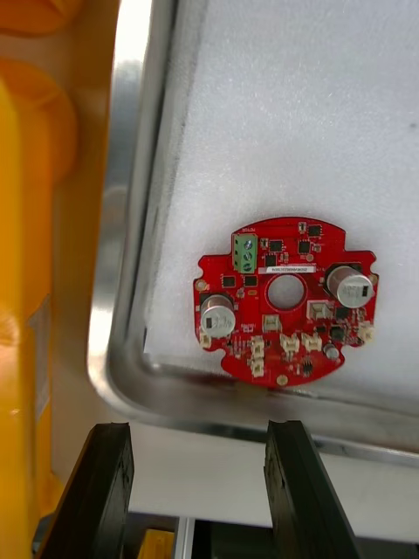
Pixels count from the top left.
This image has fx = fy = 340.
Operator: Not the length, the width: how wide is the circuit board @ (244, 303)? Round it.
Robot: Around 0.09 m across.
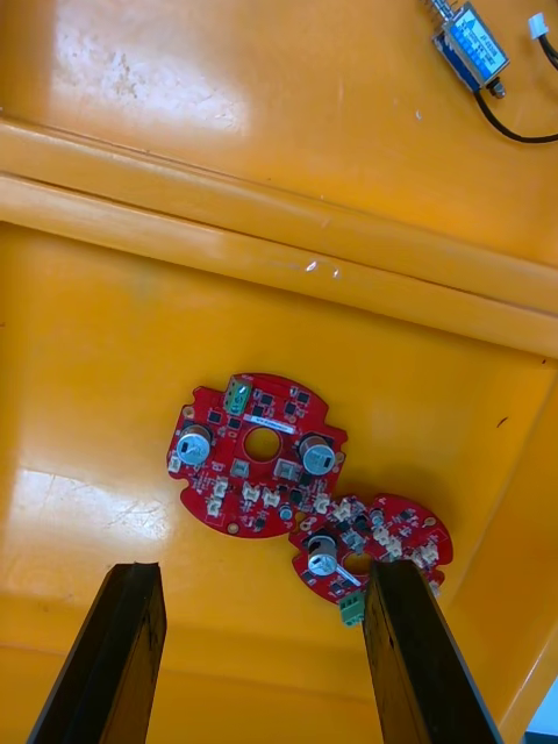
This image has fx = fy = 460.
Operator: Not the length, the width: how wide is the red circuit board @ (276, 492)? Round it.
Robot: Around 0.09 m across.
